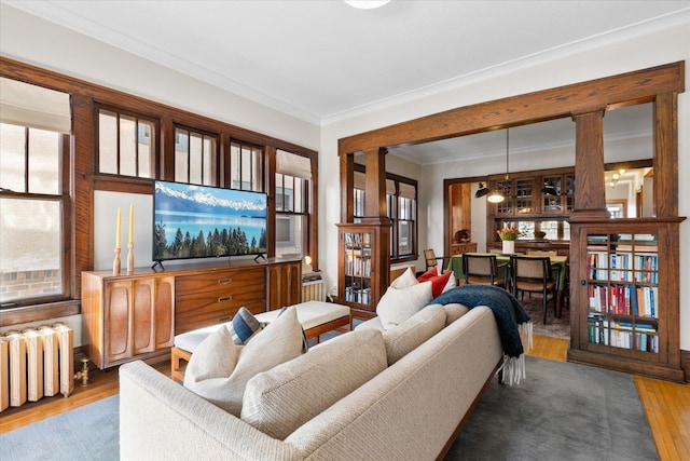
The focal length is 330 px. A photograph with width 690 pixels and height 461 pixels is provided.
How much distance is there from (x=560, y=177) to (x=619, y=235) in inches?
159

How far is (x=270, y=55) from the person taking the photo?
3.34 m

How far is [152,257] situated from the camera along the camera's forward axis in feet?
10.4

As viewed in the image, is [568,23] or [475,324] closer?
[475,324]

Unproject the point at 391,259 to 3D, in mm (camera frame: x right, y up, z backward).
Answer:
(943, -585, -6668)

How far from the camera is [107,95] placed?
116 inches

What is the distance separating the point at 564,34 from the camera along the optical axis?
298cm

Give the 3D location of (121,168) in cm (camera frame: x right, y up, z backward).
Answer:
(-209, 57, -310)

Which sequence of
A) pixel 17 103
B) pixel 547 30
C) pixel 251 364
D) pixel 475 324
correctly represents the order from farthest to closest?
pixel 547 30 > pixel 17 103 > pixel 475 324 > pixel 251 364

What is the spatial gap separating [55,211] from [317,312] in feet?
7.68

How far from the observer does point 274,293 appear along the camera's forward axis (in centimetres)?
378

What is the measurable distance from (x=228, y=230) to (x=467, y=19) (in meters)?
3.05

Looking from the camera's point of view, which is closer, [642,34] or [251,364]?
[251,364]

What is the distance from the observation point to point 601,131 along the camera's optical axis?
308 cm

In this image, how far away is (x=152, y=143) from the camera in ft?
11.0

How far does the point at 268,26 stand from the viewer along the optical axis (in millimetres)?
2859

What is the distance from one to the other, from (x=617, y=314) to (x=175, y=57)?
16.0ft

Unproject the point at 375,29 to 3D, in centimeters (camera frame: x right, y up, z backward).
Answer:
(27, 176, -291)

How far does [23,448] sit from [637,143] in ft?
26.2

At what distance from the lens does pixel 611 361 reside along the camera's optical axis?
117 inches

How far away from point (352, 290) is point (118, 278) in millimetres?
3036

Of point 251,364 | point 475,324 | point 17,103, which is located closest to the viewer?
point 251,364

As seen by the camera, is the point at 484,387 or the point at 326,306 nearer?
the point at 484,387
